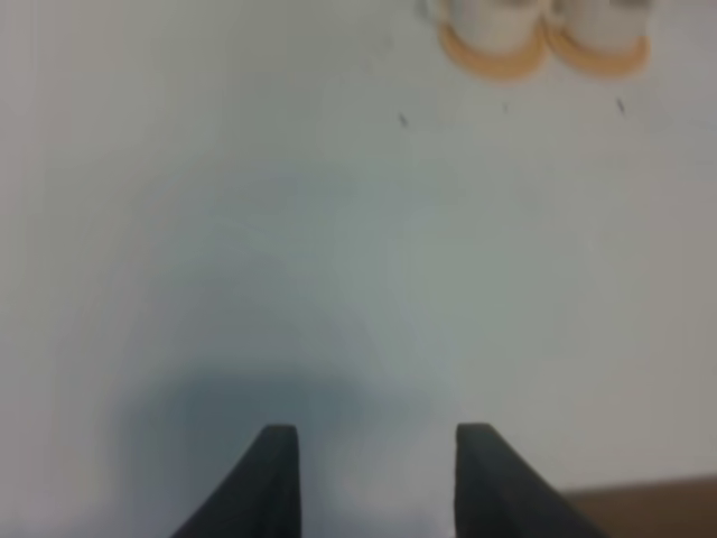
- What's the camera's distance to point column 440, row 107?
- Point column 440, row 107 has a depth from the camera of 42.9 cm.
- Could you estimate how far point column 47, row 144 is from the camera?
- Point column 47, row 144 appears at a camera distance of 38.3 cm.
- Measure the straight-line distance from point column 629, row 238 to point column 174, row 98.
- A string stretched from point column 629, row 238 to point column 174, row 98 would measure 28.0 cm.
